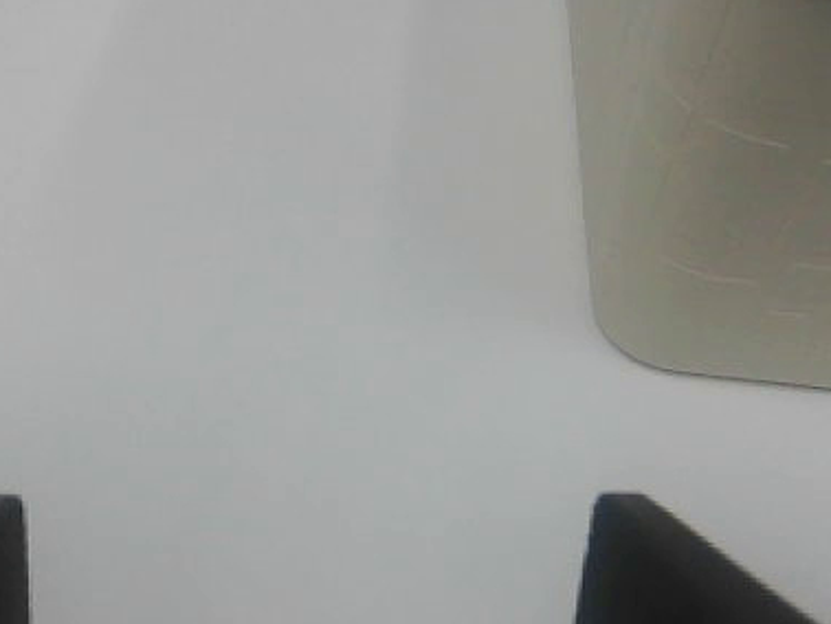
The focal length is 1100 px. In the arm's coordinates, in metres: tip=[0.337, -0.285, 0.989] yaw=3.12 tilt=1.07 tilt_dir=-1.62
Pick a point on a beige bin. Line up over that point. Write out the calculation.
Beige bin: at (790, 128)
Spot straight below the gripper: below the image
Error right in the image ≈ 0.160 m
Error up in the image ≈ 0.201 m
Image right, in the arm's axes = (cos(yaw), sin(yaw)) = (cos(3.12), sin(3.12)) = (-1.000, 0.022)
Image up, in the arm's axes = (-sin(yaw), cos(yaw)) = (-0.022, -1.000)
Move = error right · image right + error up · image up = 0.160 · (-1.000, 0.022) + 0.201 · (-0.022, -1.000) = (-0.164, -0.197) m
Target = tip + move = (0.337, -0.285) + (-0.164, -0.197) = (0.173, -0.482) m
Distance to move = √((-0.164)² + (-0.197)²) = 0.256 m
Lined up to begin with (within 0.02 m)? 0.256 ≥ 0.02, so no
